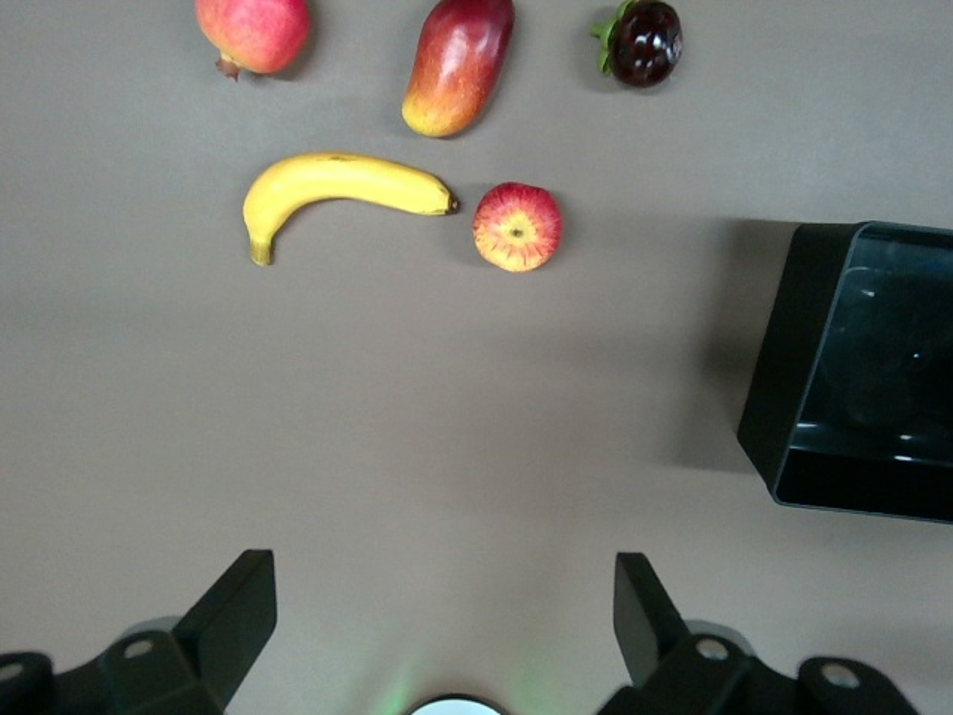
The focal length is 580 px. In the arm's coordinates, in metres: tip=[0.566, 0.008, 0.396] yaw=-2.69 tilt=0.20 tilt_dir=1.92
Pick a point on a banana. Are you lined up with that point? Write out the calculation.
Banana: at (313, 178)
Spot straight below the gripper: (478, 309)
Gap right in the image ≈ -0.135 m
Gap up in the image ≈ 0.122 m
Image right, in the arm's axes = (cos(yaw), sin(yaw)) = (cos(-2.69), sin(-2.69)) = (-0.900, -0.436)
Image up, in the arm's axes = (-sin(yaw), cos(yaw)) = (0.436, -0.900)
Move = gap right × image right + gap up × image up = -0.135 × (-0.900, -0.436) + 0.122 × (0.436, -0.900) = (0.175, -0.051) m
Target = tip + move = (0.566, 0.008) + (0.175, -0.051) = (0.741, -0.043) m
Distance to move = √(0.175² + (-0.051)²) = 0.182 m
Lined up (within 0.02 m)? 0.182 ≥ 0.02, so no
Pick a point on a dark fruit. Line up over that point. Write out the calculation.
Dark fruit: at (641, 37)
Spot straight below the gripper: (478, 309)
Gap right in the image ≈ 0.128 m
Gap up in the image ≈ 0.217 m
Image right, in the arm's axes = (cos(yaw), sin(yaw)) = (cos(-2.69), sin(-2.69)) = (-0.900, -0.436)
Image up, in the arm's axes = (-sin(yaw), cos(yaw)) = (0.436, -0.900)
Move = gap right × image right + gap up × image up = 0.128 × (-0.900, -0.436) + 0.217 × (0.436, -0.900) = (-0.021, -0.251) m
Target = tip + move = (0.566, 0.008) + (-0.021, -0.251) = (0.545, -0.243) m
Distance to move = √((-0.021)² + (-0.251)²) = 0.252 m
Already lined up (within 0.02 m)? 0.252 ≥ 0.02, so no
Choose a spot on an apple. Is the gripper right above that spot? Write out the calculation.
Apple: at (517, 219)
Spot straight below the gripper: (478, 309)
Gap right in the image ≈ 0.034 m
Gap up in the image ≈ 0.087 m
Image right, in the arm's axes = (cos(yaw), sin(yaw)) = (cos(-2.69), sin(-2.69)) = (-0.900, -0.436)
Image up, in the arm's axes = (-sin(yaw), cos(yaw)) = (0.436, -0.900)
Move = gap right × image right + gap up × image up = 0.034 × (-0.900, -0.436) + 0.087 × (0.436, -0.900) = (0.007, -0.093) m
Target = tip + move = (0.566, 0.008) + (0.007, -0.093) = (0.573, -0.085) m
Distance to move = √(0.007² + (-0.093)²) = 0.093 m
Lined up (within 0.02 m)? 0.093 ≥ 0.02, so no
